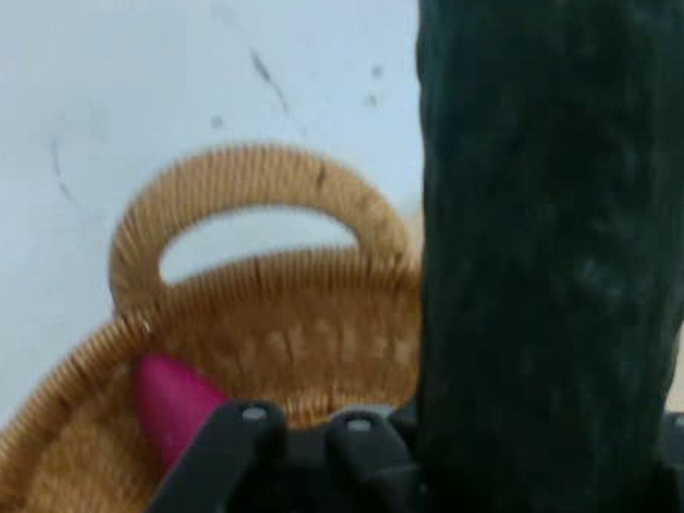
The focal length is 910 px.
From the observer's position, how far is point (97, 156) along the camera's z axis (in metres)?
0.460

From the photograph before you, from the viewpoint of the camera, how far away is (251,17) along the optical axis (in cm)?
47.6

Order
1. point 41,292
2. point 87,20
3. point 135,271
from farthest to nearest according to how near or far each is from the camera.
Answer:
point 87,20, point 41,292, point 135,271

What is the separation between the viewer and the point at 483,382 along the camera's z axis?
0.367 ft

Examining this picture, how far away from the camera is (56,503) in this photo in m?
0.362

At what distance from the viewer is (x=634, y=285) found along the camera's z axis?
105 millimetres

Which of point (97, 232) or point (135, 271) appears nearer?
point (135, 271)

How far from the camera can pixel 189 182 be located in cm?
30.6

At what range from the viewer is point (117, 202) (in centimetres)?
45.1

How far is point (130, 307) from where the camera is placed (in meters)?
0.336

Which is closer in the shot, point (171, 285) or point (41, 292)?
point (171, 285)

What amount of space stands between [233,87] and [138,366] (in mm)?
175

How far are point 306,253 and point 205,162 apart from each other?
2.15 inches

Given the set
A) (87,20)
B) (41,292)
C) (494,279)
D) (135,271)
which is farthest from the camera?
(87,20)

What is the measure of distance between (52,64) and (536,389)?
42.7cm

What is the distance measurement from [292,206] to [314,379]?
110 mm

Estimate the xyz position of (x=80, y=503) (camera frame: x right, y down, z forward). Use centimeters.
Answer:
(-10.5, 9.9, 37.2)

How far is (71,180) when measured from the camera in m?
0.457

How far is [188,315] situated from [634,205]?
26.5 centimetres

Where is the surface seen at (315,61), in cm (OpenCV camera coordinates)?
(-1.3, -10.0, 46.3)

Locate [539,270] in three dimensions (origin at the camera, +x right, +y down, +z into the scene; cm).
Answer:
(2.2, 0.2, 10.4)

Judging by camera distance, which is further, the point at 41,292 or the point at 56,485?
the point at 41,292

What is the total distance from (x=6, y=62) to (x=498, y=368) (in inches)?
17.22
